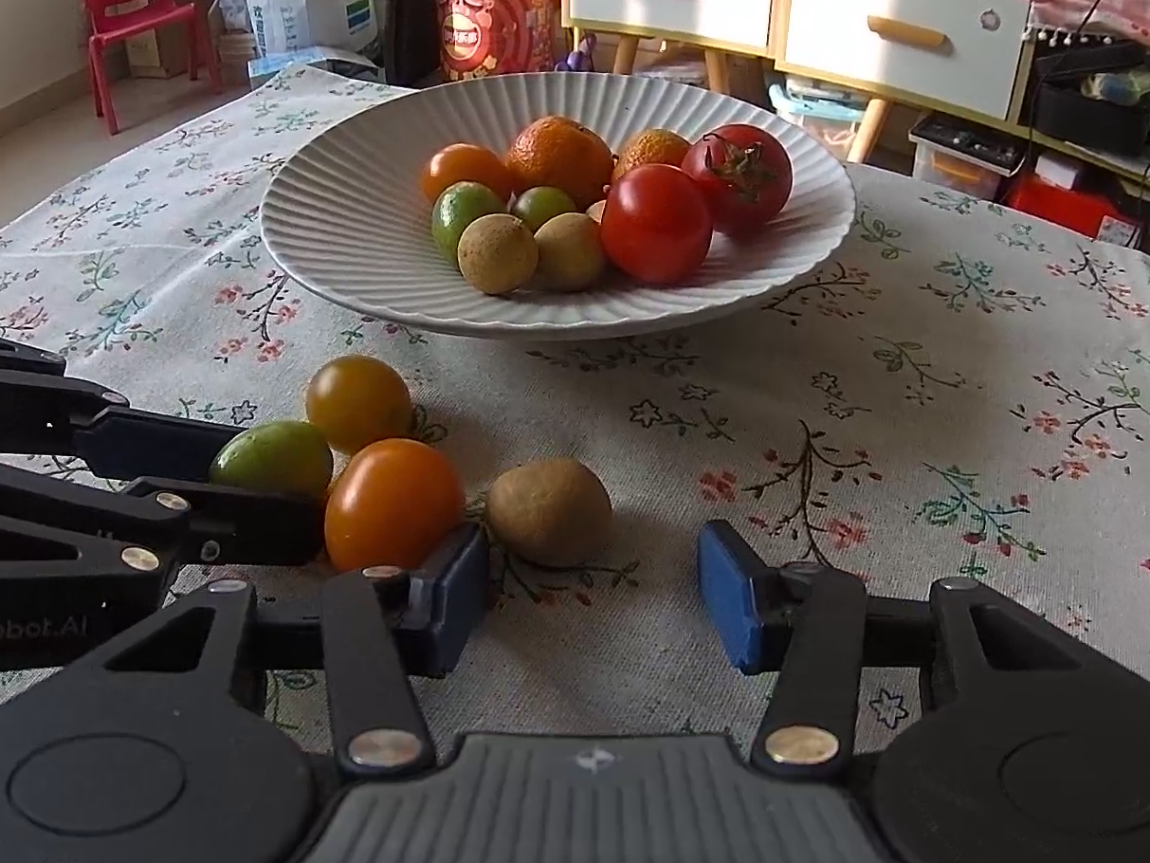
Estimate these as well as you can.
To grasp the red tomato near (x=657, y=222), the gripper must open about 3 cm.
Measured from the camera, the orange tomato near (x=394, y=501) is 15 cm away.
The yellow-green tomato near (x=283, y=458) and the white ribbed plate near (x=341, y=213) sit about 11 cm from each other.
